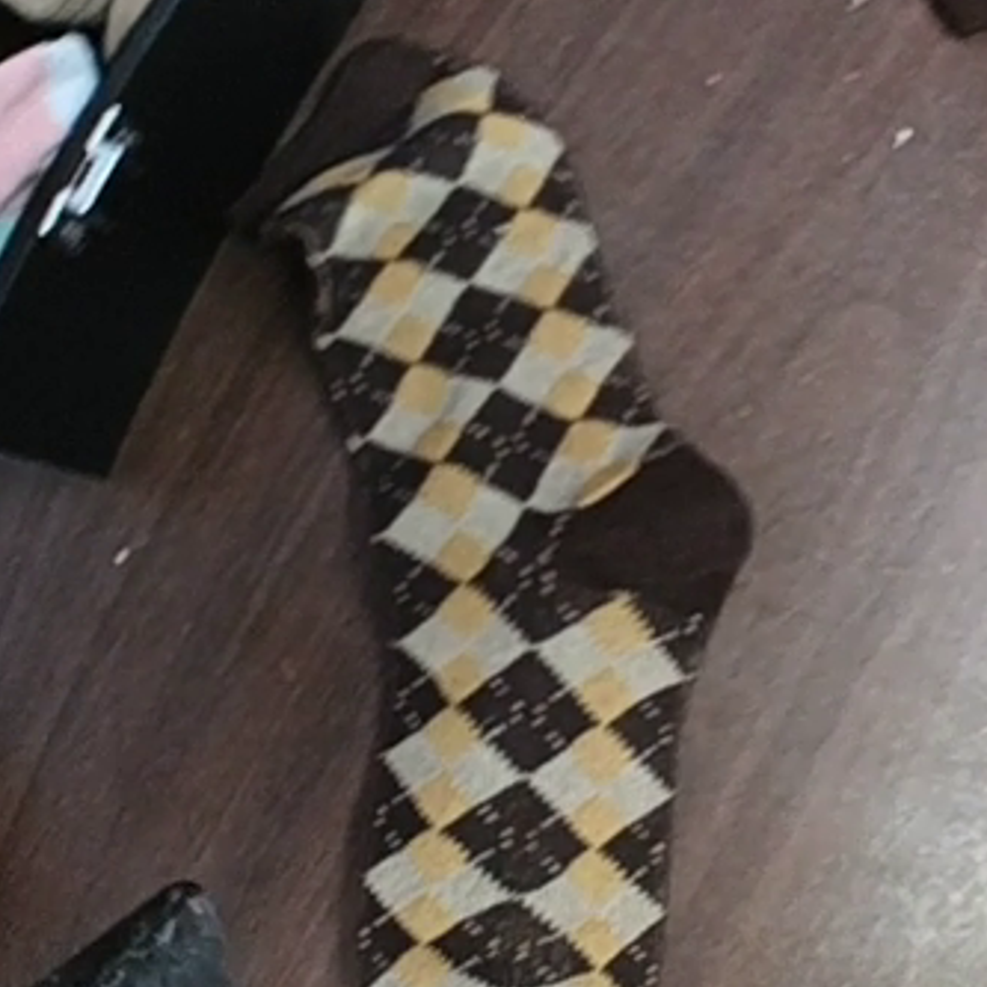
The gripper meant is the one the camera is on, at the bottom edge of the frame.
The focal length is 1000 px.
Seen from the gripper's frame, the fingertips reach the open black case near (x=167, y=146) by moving 11.4 cm left, 6.3 cm up and 15.9 cm forward.
